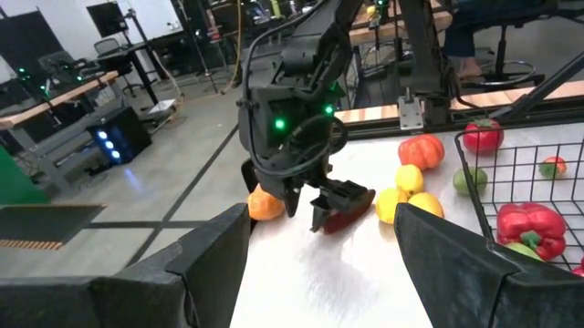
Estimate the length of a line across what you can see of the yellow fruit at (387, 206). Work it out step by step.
True span ~ 5.8 cm
Endpoints: (379, 219), (398, 190)
Span in pixels = sqrt((398 - 379)**2 + (219 - 190)**2) = 35 px
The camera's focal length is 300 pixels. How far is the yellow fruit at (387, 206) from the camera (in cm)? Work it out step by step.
Distance = focal length * true span / span in pixels = 300 * 5.8 / 35 = 49.7 cm
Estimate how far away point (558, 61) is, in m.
2.536
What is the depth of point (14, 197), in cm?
296.2
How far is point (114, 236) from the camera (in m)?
2.184
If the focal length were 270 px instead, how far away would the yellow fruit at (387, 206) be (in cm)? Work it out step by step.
Distance = focal length * true span / span in pixels = 270 * 5.8 / 35 = 44.7 cm
